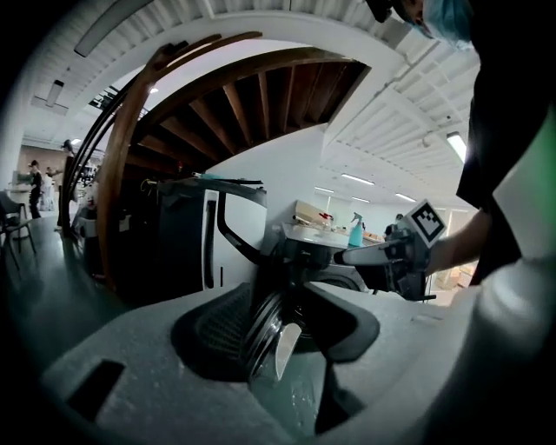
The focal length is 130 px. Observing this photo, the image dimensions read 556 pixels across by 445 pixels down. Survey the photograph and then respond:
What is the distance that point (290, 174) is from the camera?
1959mm

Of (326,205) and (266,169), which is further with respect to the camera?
(326,205)

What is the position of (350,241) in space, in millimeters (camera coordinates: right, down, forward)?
(456, 136, 756)

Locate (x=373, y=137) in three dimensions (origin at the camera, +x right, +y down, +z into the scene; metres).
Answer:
(1.837, -1.575, 1.960)

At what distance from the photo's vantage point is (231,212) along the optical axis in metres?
0.685

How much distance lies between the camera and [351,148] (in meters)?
2.577

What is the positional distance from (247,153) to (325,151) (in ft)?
7.392

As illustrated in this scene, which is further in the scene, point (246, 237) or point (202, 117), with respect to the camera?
point (202, 117)

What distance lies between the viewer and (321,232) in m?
0.991

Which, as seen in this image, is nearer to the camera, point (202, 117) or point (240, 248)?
point (240, 248)

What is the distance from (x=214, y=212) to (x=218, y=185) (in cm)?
15.0

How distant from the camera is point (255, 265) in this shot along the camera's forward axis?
78.6 centimetres

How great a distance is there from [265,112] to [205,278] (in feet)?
5.328

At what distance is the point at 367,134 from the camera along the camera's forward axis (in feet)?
6.333

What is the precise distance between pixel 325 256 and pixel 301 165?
5.598 feet

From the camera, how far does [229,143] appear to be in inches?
60.16

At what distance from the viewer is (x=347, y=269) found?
625mm
